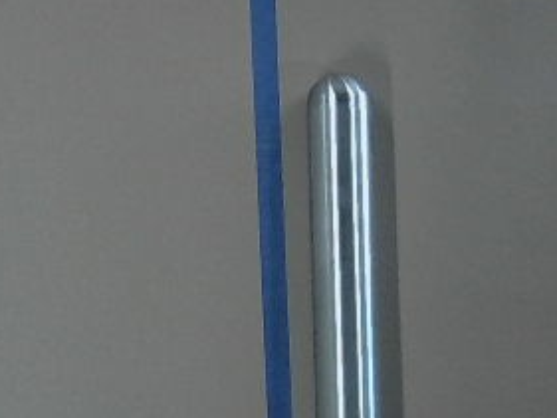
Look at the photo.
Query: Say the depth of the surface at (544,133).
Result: 0.372 m.
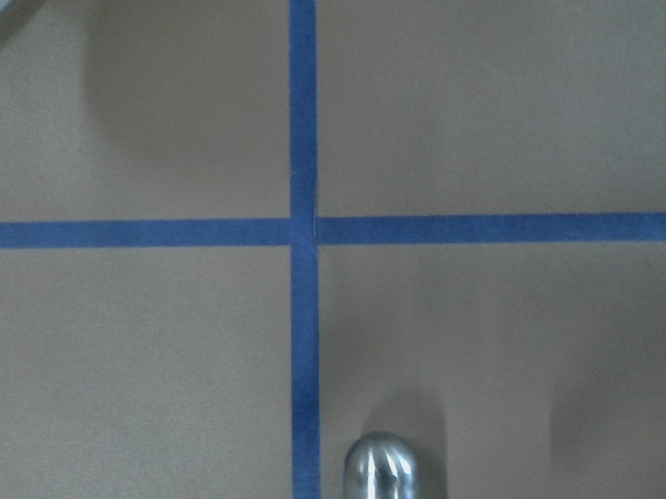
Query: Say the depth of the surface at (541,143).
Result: 0.169 m.
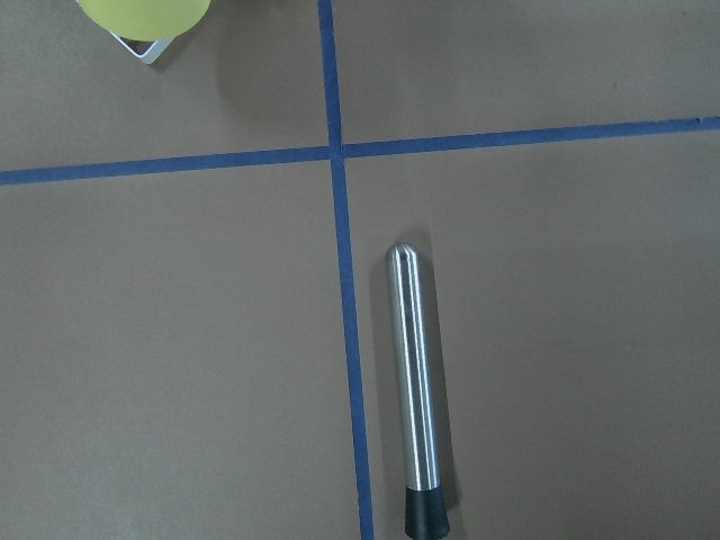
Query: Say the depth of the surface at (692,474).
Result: 0.392 m.
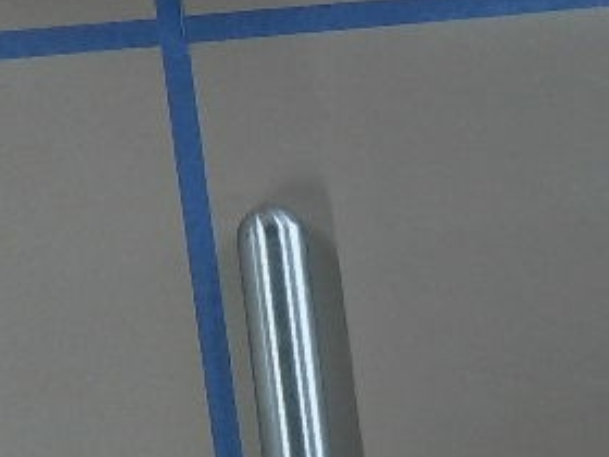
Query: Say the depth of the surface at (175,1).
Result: 0.386 m.
